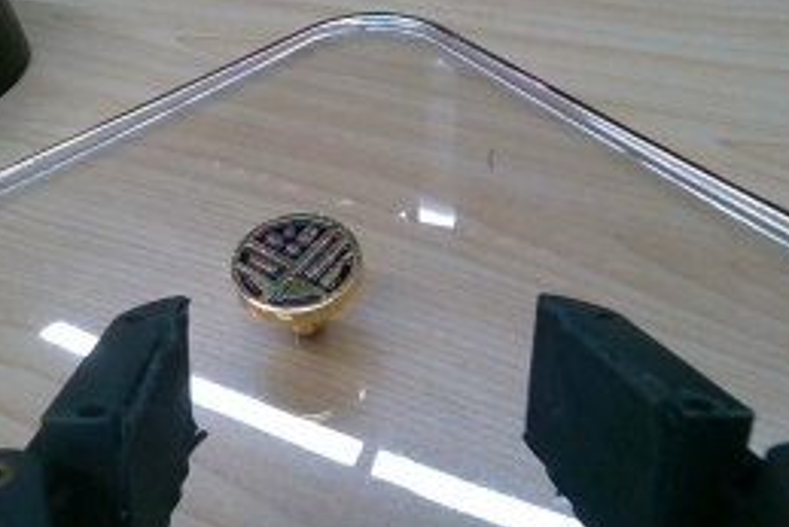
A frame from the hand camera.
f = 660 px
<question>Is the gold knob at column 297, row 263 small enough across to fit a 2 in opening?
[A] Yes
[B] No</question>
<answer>[A]</answer>
